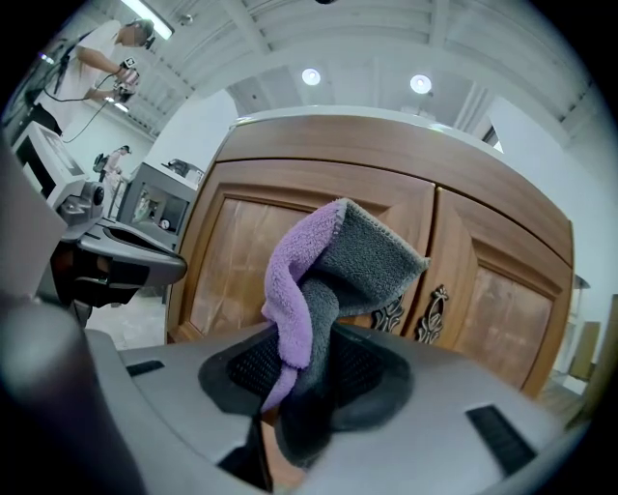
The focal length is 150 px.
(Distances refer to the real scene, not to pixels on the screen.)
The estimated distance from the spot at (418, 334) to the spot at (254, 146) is 9.9 in.
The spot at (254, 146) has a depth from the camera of 6.1 in.
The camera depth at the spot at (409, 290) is 3.4 in.
